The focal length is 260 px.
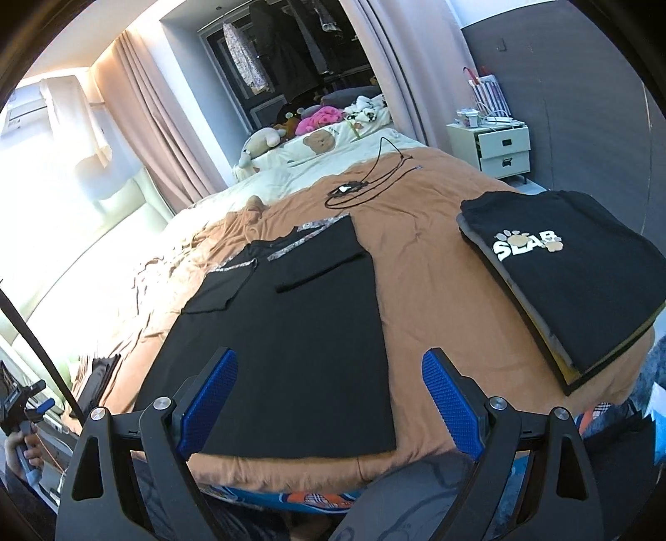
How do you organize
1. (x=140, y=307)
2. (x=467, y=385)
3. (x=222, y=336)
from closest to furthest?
(x=467, y=385), (x=222, y=336), (x=140, y=307)

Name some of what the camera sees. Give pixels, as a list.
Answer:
- black shirt (291,333)
- nightstand (495,149)
- orange bedspread (437,312)

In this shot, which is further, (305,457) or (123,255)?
(123,255)

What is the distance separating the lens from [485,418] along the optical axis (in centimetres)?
6.1

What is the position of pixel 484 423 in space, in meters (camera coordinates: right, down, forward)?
(0.047, 0.044, 0.060)

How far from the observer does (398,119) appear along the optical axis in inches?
55.18

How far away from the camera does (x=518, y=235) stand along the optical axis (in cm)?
30.5

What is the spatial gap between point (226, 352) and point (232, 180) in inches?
75.18

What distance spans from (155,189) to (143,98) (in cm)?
74.3

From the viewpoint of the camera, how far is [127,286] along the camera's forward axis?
0.970m

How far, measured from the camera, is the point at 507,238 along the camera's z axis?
31.4cm

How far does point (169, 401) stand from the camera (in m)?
0.066

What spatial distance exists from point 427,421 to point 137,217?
216.6cm

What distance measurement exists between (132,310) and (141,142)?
128.1 cm

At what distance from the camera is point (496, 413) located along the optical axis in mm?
63

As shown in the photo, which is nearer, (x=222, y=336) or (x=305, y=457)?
(x=305, y=457)

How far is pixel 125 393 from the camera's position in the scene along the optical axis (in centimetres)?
52.3

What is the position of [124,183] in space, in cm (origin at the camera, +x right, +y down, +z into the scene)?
(-160.0, -73.2, 146.8)
